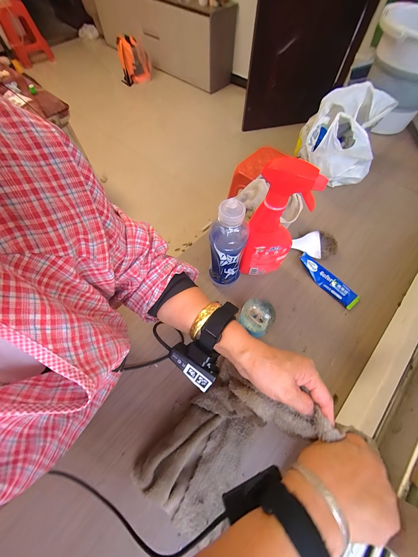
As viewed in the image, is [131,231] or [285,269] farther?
[285,269]

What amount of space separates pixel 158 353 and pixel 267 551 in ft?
1.019

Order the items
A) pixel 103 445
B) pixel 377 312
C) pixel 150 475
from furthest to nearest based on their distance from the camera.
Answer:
pixel 377 312 > pixel 103 445 > pixel 150 475

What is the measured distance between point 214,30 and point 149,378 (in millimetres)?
2732

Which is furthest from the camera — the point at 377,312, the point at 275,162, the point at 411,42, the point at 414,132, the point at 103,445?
the point at 414,132

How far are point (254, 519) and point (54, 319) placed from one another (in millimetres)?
235

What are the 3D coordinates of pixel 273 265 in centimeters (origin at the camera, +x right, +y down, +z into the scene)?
(13.8, -2.7, 46.8)

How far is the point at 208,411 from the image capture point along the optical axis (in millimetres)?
374

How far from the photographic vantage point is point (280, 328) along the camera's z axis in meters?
0.455

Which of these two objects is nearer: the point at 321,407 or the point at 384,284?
the point at 321,407

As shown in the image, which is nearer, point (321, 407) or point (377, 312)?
point (321, 407)

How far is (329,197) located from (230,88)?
2069 millimetres

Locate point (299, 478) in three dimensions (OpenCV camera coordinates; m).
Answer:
(0.087, 0.191, 0.208)

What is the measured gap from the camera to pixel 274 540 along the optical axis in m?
0.172

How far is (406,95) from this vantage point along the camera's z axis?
1.955 ft

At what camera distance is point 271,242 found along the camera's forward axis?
394 mm

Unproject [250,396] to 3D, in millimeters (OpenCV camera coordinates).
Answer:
(53, 153, 280)

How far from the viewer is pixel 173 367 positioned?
1.384 ft

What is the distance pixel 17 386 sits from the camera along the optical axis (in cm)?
16.1

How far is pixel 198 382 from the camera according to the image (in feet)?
0.914

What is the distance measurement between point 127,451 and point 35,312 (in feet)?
1.122

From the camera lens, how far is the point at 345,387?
401mm

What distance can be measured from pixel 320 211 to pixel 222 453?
600 millimetres
